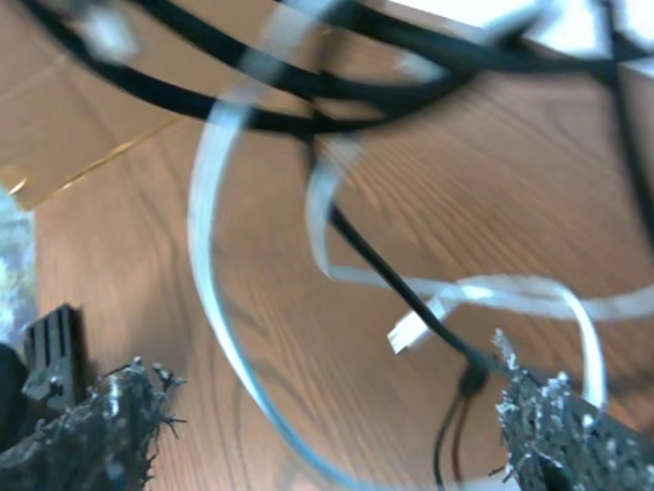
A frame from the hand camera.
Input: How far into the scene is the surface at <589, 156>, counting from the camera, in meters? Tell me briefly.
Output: The surface at <589, 156> appears at a camera distance of 0.492 meters.
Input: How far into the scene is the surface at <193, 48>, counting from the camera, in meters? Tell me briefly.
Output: The surface at <193, 48> appears at a camera distance of 0.827 meters.
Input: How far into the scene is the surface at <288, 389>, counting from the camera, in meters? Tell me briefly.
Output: The surface at <288, 389> appears at a camera distance of 0.427 meters.
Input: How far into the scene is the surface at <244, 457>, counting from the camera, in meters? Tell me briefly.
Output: The surface at <244, 457> appears at a camera distance of 0.397 meters.
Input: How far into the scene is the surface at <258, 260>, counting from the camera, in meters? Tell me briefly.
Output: The surface at <258, 260> appears at a camera distance of 0.553 meters.
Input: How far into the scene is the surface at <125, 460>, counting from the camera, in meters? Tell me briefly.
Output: The surface at <125, 460> appears at a camera distance of 0.083 meters.
